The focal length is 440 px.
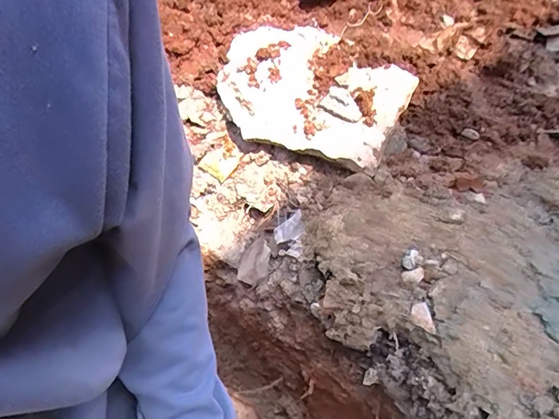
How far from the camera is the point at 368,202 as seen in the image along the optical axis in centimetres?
104.5

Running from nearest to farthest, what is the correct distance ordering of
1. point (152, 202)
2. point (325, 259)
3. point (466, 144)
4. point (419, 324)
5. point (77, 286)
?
point (152, 202)
point (77, 286)
point (419, 324)
point (325, 259)
point (466, 144)

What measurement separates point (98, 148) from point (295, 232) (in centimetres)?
88.2

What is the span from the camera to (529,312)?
826 millimetres

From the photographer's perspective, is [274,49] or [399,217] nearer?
[399,217]

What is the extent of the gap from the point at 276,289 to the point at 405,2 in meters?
1.147

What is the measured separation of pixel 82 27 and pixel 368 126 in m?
0.967

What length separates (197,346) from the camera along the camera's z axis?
15.63 inches

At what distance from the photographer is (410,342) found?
838 mm

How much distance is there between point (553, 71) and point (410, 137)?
1.721 ft

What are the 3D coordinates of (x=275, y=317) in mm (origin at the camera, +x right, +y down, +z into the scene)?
(-11, 283, 1162)

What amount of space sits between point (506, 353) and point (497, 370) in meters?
0.041

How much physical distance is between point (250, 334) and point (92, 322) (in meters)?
0.990

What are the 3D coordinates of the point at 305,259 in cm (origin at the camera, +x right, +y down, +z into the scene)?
(6.1, 12.1, 106.1)

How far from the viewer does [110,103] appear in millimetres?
222

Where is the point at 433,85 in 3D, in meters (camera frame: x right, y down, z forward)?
(0.420, -0.338, 1.222)

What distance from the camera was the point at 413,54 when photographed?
1266 millimetres

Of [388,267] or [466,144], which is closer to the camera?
[388,267]

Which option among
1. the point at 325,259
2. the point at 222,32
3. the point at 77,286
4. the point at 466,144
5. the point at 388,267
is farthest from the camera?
the point at 222,32

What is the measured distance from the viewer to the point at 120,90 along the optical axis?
22.6cm

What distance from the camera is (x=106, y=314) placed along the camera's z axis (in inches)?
13.58

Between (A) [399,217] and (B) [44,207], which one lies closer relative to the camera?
(B) [44,207]

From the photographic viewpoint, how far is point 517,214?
101.8 cm
